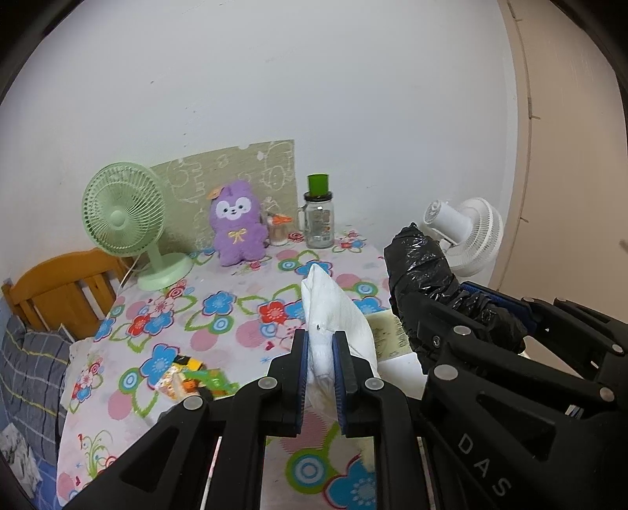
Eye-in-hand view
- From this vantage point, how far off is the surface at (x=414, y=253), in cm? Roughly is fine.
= 13
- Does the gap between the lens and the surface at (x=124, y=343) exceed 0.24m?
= Yes
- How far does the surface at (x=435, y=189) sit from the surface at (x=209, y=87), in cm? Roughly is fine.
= 82
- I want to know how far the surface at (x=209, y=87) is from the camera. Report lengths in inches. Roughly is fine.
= 18
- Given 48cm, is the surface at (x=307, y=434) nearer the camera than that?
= Yes
